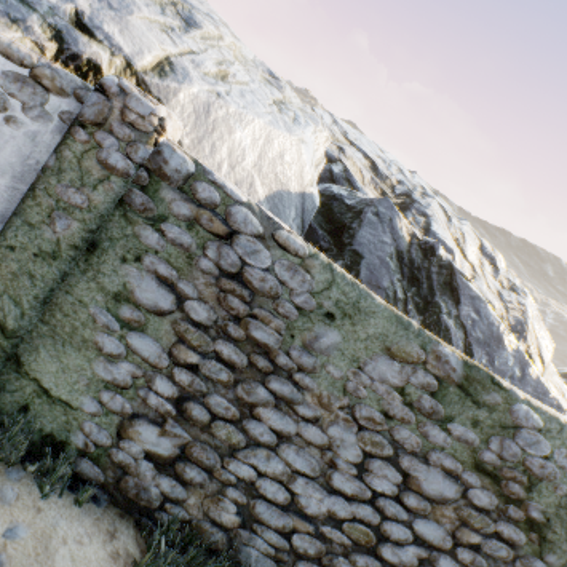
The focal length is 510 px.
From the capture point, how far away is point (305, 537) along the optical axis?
17.3 ft

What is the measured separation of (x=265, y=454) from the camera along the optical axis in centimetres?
500

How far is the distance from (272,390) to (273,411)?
0.20 m

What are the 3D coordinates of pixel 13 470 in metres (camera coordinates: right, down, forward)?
(-2.31, 1.56, 4.46)

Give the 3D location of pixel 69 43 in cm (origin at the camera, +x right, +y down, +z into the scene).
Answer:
(-218, -244, 472)

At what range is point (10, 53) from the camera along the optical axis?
3.67 m

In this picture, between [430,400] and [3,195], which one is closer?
[3,195]

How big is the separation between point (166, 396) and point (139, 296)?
0.96 meters

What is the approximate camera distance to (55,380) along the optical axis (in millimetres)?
4552

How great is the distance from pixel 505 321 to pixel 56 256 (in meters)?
11.9

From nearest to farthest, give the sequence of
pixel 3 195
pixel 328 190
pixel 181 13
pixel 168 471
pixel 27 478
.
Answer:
pixel 3 195 → pixel 27 478 → pixel 168 471 → pixel 181 13 → pixel 328 190

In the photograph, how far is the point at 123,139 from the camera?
157 inches

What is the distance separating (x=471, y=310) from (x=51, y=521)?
611 cm

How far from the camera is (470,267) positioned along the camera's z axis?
14397mm

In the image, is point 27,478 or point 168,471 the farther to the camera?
point 168,471

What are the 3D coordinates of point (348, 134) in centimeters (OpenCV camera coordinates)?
(207, -483, 1610)

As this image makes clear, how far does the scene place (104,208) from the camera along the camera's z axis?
4131 millimetres

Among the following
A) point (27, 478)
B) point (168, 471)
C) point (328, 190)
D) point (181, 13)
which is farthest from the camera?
point (328, 190)

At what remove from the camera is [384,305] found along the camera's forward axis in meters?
4.80

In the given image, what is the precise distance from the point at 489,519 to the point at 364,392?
70.8 inches

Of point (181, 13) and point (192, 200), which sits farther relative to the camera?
point (181, 13)

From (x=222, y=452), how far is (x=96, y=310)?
1.75m

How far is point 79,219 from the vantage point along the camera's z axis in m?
4.12
